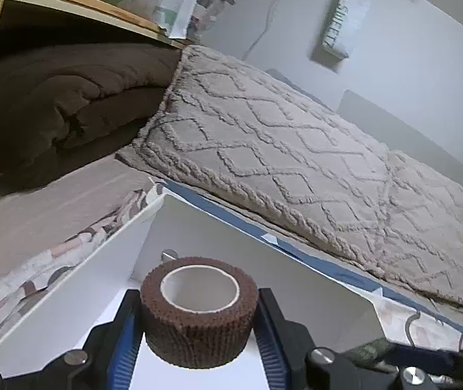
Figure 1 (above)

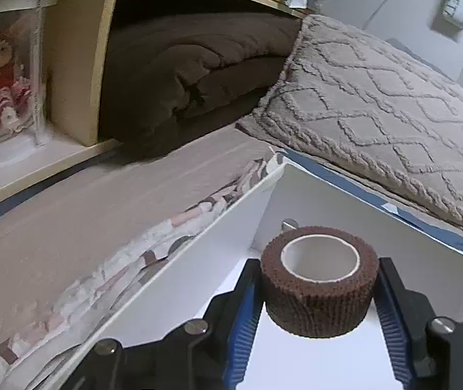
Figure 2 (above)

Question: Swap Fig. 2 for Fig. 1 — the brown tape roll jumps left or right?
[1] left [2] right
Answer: 1

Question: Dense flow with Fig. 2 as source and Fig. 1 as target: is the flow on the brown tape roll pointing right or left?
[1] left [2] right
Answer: 1

